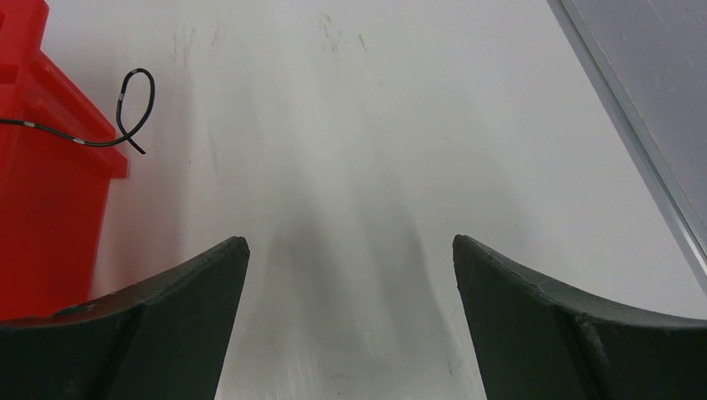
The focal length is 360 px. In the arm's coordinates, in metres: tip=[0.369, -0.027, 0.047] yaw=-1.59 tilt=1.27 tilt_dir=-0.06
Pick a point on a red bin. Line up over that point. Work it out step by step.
Red bin: pixel (57, 172)
Where the gripper would land: (339, 260)
Offset right in the image ≈ -0.112 m
Offset up in the image ≈ 0.021 m
Image right, in the arm's axes = (cos(yaw), sin(yaw)) = (cos(-1.59), sin(-1.59)) = (-0.019, -1.000)
Image up, in the arm's axes = (-sin(yaw), cos(yaw)) = (1.000, -0.019)
Move = offset right · image right + offset up · image up = -0.112 · (-0.019, -1.000) + 0.021 · (1.000, -0.019) = (0.023, 0.112) m
Goal = tip + move = (0.369, -0.027) + (0.023, 0.112) = (0.392, 0.085) m
Length of the move = √(0.023² + 0.112²) = 0.114 m
Lined up before moving (within 0.02 m)? 0.114 ≥ 0.02, so no
